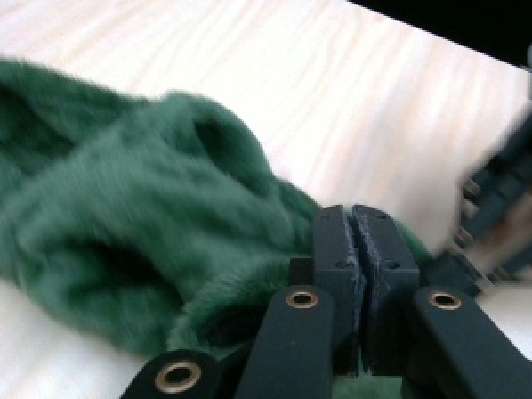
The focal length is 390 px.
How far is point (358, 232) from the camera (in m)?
0.107
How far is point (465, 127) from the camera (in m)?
0.294
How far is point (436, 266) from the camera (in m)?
0.174
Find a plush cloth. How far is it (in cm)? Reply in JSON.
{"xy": [141, 223], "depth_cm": 15.4}
